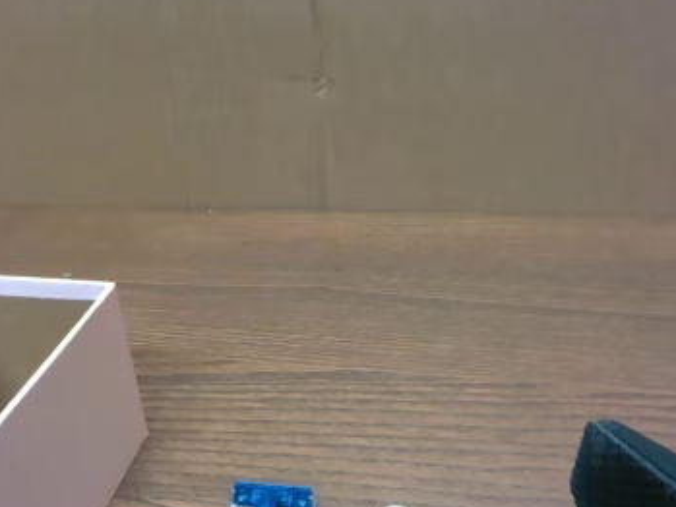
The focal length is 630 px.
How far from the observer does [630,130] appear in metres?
0.584

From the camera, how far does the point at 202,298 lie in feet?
1.654

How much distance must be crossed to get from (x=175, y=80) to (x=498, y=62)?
1.003 ft

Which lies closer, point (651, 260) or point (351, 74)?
point (651, 260)

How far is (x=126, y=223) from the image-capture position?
2.102ft

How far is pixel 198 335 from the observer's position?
1.497ft

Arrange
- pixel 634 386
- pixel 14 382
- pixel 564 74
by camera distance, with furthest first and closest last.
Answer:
pixel 564 74, pixel 634 386, pixel 14 382

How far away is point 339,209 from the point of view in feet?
2.140

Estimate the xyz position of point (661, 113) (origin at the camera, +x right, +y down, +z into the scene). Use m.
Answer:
(0.280, -0.123, 0.574)

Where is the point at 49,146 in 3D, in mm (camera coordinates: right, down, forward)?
(-316, -118, 654)

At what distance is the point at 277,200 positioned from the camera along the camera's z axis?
655 mm

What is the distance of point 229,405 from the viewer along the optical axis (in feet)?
1.276

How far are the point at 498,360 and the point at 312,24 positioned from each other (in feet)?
1.113

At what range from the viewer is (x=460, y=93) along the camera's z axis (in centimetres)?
58.5

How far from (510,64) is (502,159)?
88 millimetres

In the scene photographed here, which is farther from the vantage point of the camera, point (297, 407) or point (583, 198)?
point (583, 198)

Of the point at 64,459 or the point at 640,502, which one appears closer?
the point at 640,502

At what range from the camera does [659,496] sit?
80mm

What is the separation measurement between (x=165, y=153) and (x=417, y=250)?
281mm

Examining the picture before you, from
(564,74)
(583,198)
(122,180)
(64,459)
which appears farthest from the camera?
(122,180)

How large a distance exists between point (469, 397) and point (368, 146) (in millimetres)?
298

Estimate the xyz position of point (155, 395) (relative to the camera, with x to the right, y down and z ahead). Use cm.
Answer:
(-11.8, 9.2, 39.9)

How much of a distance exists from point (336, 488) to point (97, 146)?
1.545 ft
